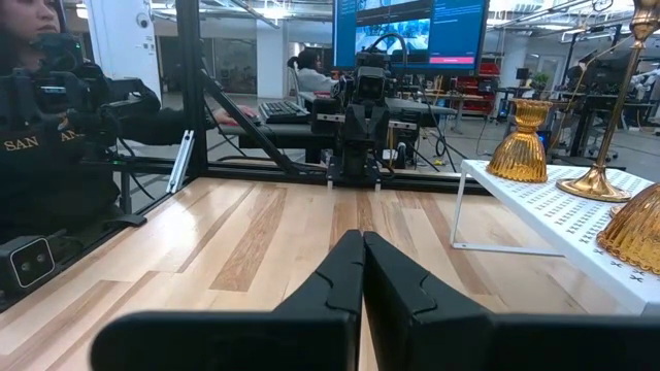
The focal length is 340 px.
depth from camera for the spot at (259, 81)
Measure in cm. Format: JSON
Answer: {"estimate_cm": 412}
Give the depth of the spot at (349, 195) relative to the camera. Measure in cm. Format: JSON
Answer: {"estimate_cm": 70}
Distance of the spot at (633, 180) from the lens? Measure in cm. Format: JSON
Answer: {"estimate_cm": 41}
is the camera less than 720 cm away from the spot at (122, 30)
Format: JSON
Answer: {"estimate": true}
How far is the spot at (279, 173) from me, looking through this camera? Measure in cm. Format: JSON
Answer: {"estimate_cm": 76}
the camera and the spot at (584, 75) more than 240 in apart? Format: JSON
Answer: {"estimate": false}
